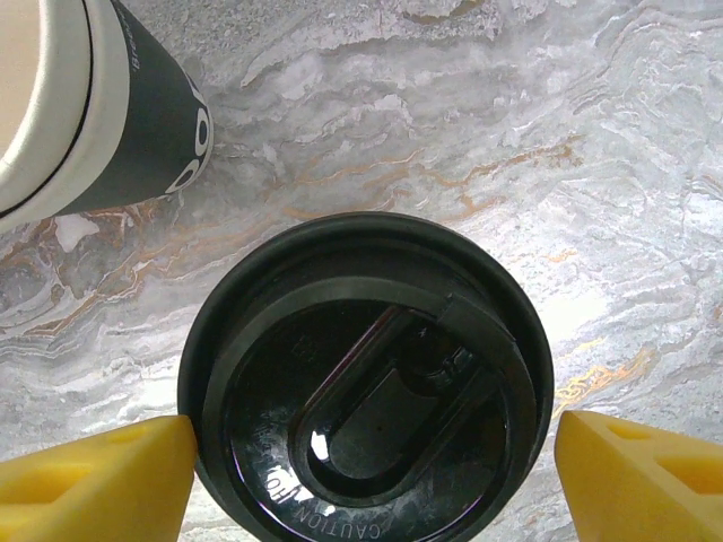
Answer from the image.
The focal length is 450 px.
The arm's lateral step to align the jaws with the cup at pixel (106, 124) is seven centimetres to the left.
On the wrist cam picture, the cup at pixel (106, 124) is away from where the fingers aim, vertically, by six centimetres up.
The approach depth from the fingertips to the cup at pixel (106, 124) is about four centimetres.
